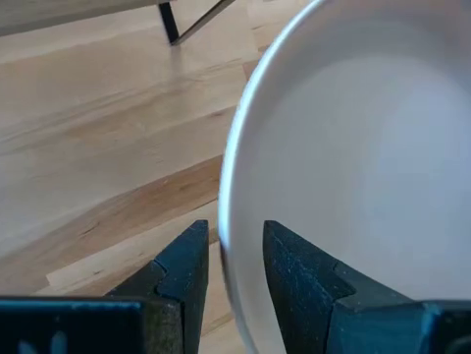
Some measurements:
Question: What's the offset between my fingertips and the white plate at (373, 157), per axis of my own frame?
(A) 2.5 inches right, 0.6 inches up and 1.8 inches forward
(B) 2.5 inches left, 0.6 inches up and 1.8 inches forward
Answer: A

